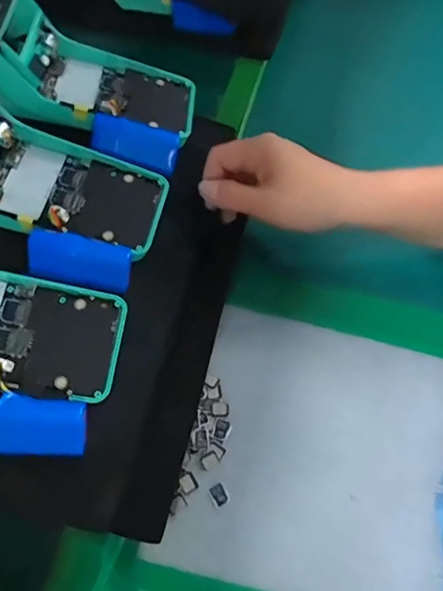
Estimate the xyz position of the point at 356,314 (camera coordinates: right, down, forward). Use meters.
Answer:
(0.116, 0.016, 0.389)

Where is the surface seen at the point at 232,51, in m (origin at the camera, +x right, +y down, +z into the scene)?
(0.012, -0.265, 0.489)

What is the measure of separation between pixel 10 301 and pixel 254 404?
0.19 meters

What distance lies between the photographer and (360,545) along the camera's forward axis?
0.31 metres

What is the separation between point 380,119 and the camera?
92.1 centimetres

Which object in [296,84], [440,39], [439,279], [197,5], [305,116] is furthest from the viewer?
[305,116]

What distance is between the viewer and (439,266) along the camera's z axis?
393 millimetres

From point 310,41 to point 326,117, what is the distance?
219mm

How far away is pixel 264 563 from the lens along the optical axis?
1.021 ft

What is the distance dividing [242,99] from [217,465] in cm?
40.7

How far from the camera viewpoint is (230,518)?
32.2 cm

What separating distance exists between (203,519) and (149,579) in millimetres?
53

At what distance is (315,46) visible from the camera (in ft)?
2.45

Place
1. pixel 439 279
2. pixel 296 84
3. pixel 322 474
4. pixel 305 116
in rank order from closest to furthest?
pixel 322 474 < pixel 439 279 < pixel 296 84 < pixel 305 116

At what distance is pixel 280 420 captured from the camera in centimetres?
35.2

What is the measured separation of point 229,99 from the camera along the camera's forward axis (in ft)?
1.75

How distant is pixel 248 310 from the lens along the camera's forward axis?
0.39 m

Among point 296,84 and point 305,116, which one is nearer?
point 296,84

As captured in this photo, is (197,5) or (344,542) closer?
(344,542)

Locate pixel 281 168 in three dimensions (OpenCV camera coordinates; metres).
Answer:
(0.043, -0.090, 0.322)

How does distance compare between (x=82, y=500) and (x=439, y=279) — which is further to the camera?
(x=439, y=279)

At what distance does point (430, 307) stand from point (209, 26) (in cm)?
36.0

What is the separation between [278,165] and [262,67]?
236mm
